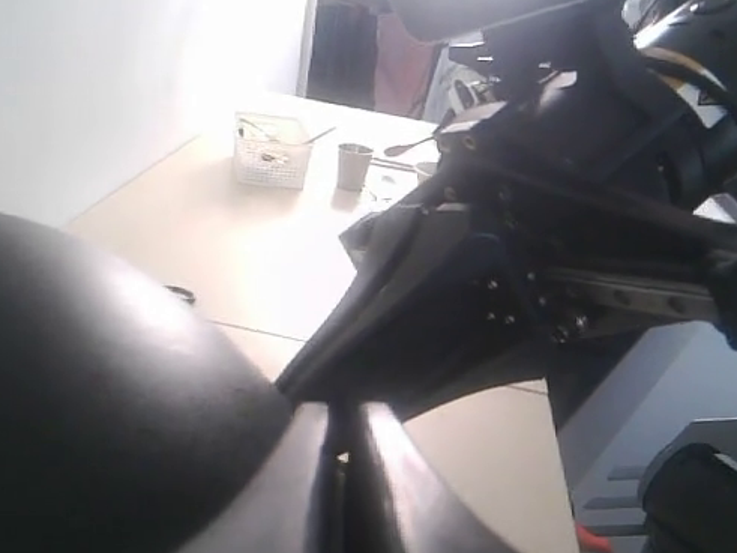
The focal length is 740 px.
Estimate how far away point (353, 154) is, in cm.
124.6
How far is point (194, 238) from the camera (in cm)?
101.5
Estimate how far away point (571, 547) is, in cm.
58.4
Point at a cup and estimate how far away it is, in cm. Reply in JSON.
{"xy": [353, 164], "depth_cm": 125.4}
